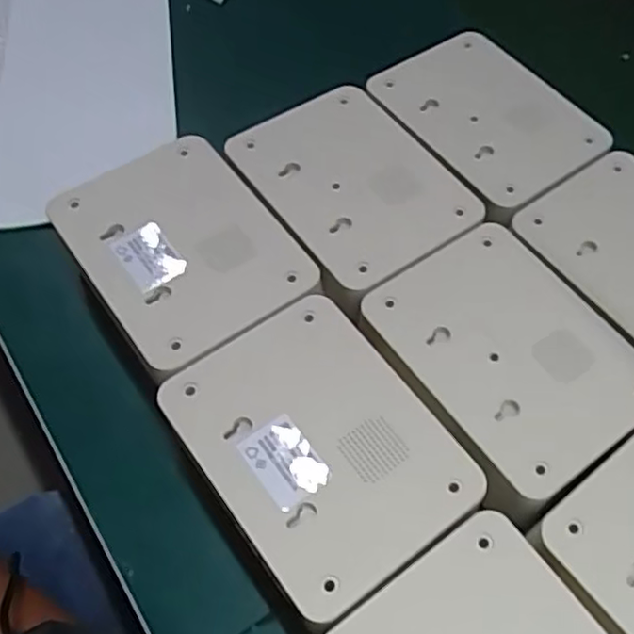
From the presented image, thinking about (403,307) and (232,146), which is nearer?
(403,307)

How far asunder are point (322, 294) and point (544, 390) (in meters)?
0.126

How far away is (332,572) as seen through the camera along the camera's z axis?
0.876 feet

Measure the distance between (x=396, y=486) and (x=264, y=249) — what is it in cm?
15.1

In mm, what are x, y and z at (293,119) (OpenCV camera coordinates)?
(-14, -122, 408)

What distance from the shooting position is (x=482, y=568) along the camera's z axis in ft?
0.865

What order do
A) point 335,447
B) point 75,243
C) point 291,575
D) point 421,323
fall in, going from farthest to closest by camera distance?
point 75,243
point 421,323
point 335,447
point 291,575

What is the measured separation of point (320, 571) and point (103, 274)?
195 millimetres

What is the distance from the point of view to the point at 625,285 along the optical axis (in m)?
0.334

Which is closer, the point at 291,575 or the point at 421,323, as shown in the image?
the point at 291,575

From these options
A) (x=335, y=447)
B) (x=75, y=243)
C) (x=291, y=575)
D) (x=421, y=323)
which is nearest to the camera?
(x=291, y=575)

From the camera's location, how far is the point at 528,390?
307mm

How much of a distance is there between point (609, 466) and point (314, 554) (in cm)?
14.4

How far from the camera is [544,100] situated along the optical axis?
1.326ft

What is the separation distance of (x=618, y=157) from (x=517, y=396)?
17.8 cm

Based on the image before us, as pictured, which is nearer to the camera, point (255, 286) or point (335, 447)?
point (335, 447)

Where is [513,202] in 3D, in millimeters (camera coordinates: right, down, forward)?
(116, -67, 370)

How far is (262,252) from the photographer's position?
358 mm

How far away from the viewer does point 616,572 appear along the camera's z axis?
25.9 cm

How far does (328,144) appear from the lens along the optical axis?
0.393 metres

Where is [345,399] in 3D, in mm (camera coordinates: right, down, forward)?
(14, 41, 309)

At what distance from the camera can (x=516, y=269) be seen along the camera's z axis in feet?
1.119

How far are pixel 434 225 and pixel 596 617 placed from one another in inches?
8.48
